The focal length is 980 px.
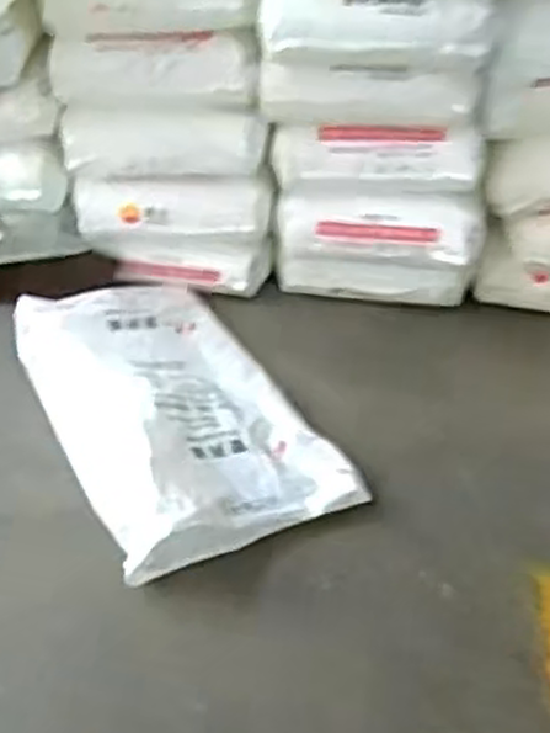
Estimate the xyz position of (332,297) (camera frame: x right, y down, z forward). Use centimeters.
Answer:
(11.7, -14.1, 201.4)

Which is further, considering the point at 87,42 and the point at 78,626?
the point at 87,42

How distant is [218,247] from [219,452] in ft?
1.539

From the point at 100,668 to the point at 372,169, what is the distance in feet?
3.280

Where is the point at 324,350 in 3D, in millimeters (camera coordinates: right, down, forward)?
(100, -34, 2043)

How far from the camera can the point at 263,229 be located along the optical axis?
1.922 m

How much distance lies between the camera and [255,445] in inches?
66.87

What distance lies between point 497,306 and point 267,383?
602mm

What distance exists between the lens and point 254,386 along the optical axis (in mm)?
1791

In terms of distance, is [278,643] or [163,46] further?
[163,46]

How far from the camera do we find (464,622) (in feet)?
5.045

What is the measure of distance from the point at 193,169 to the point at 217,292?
0.861ft

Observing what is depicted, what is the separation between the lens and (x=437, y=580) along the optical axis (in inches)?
62.67

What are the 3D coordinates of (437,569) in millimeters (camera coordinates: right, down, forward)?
(259, 325, 1605)

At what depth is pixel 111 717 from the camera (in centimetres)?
142.0

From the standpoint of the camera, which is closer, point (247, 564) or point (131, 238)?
point (247, 564)

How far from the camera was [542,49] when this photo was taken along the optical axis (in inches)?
66.52

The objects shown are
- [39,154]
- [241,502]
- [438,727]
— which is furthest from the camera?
[39,154]

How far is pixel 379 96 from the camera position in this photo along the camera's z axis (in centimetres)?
174.3

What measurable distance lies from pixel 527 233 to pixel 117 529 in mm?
977

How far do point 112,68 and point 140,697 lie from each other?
107.2cm

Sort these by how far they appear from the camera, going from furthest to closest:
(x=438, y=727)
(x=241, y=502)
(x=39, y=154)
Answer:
(x=39, y=154) > (x=241, y=502) > (x=438, y=727)

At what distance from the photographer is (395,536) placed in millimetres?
1649
